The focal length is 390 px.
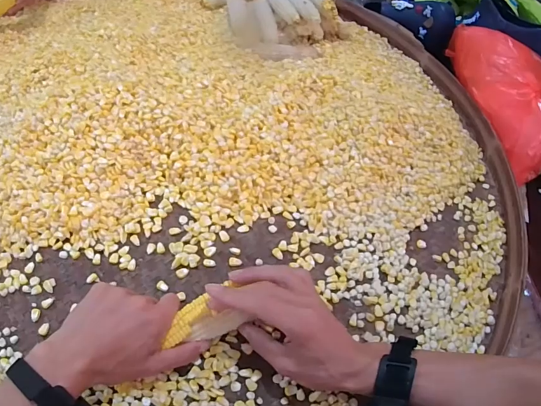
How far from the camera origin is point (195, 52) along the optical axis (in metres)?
0.67

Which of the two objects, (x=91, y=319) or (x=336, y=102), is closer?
(x=91, y=319)

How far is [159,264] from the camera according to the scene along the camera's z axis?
43.3 cm

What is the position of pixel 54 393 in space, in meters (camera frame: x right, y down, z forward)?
(-0.167, 0.156, 0.252)

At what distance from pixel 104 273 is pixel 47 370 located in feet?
0.52

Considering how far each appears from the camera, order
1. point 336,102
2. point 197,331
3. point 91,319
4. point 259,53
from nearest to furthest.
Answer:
point 91,319 < point 197,331 < point 336,102 < point 259,53

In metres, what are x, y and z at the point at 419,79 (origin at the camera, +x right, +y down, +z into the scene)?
(0.320, -0.251, 0.744)

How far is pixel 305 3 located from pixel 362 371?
673 millimetres

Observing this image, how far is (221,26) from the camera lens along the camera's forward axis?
76.4cm

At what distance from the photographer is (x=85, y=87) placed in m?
0.51

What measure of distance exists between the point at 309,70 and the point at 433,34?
349mm

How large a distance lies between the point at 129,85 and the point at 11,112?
0.609 feet

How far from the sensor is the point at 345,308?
1.489 ft

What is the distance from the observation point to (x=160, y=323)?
333 mm

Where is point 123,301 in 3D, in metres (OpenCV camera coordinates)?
(-0.132, 0.090, 0.329)

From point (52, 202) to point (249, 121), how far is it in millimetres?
290

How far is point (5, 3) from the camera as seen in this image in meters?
0.62

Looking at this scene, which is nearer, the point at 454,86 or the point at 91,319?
the point at 91,319

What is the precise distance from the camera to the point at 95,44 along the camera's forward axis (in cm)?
62.5

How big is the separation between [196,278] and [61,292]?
156mm

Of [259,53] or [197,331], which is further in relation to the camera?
[259,53]

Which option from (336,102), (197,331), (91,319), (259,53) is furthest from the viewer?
(259,53)

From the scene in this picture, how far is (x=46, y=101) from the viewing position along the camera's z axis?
0.50 m
